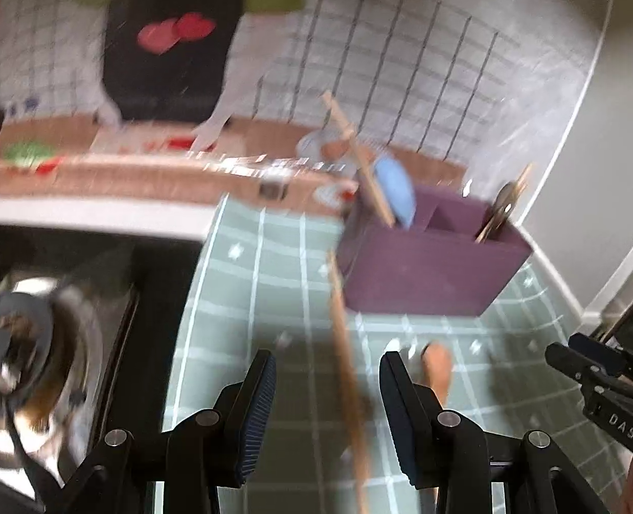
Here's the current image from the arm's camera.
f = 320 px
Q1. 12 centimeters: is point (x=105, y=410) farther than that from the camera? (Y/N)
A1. Y.

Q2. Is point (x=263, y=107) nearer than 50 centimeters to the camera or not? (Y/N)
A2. Y.

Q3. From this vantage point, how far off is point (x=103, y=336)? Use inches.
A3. Maybe 7.8 inches.

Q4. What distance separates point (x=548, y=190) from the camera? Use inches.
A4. Roughly 15.1 inches from the viewpoint.

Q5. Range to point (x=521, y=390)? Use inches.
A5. Roughly 10.1 inches from the viewpoint.

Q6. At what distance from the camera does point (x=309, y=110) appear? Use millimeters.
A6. Approximately 327 millimeters.

